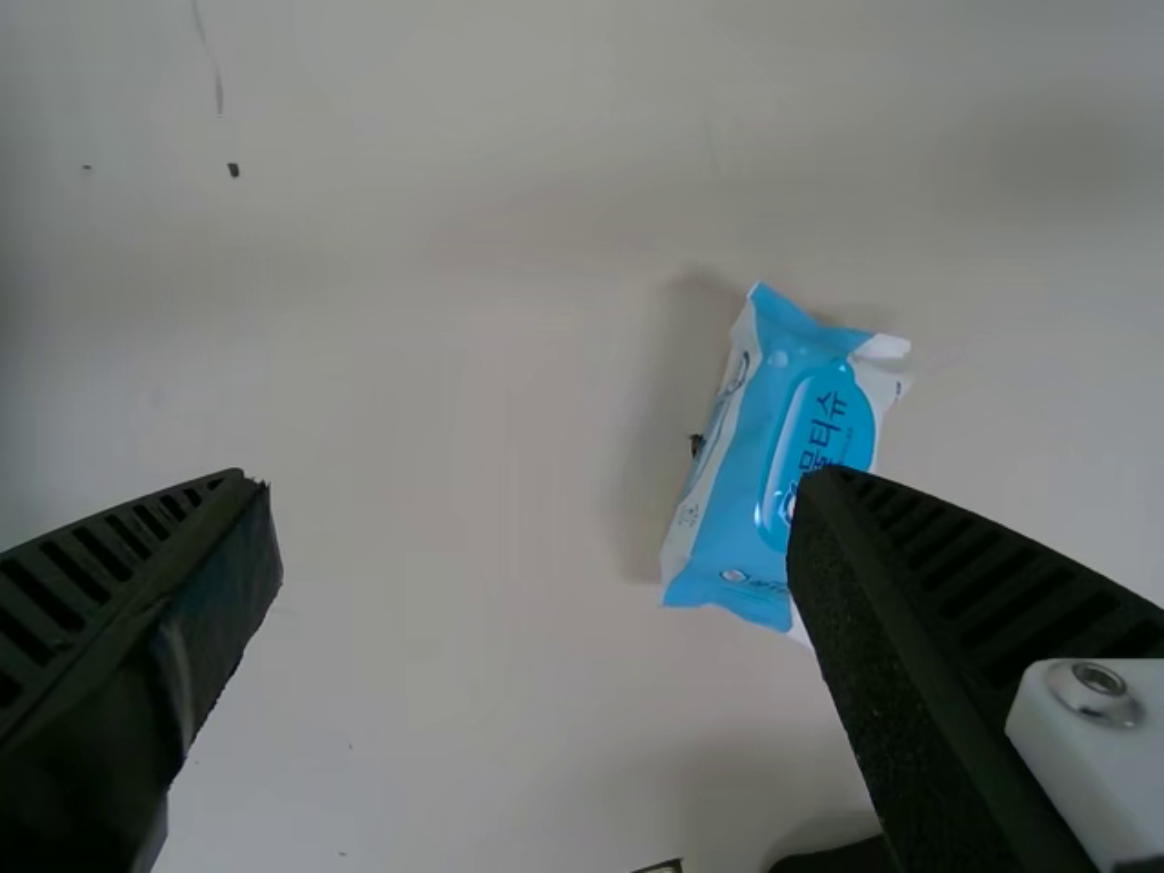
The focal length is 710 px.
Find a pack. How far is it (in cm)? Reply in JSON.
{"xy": [782, 457], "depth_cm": 28.9}
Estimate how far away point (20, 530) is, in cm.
28.2
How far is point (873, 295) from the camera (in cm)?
36.8
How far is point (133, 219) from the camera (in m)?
0.305
